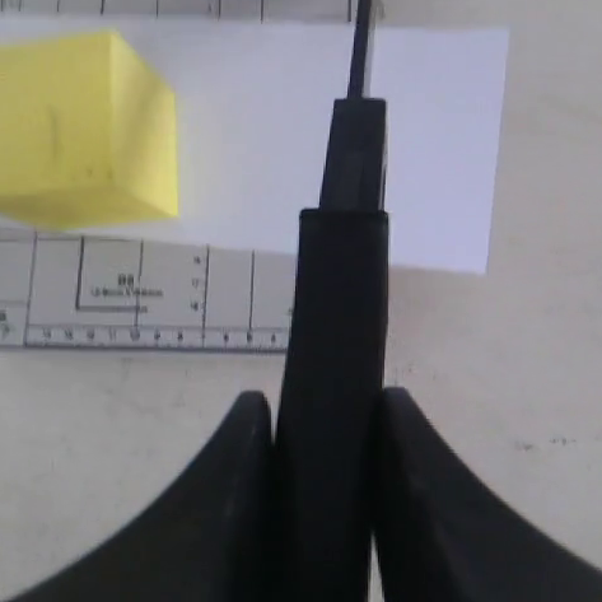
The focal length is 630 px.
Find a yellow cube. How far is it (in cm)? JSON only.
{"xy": [66, 133], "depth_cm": 21.1}
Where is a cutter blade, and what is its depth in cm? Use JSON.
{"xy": [336, 298], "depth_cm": 10.3}
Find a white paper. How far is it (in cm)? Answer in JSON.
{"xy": [261, 119], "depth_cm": 26.4}
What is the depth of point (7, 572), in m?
0.298
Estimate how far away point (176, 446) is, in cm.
29.1
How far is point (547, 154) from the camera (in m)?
0.277
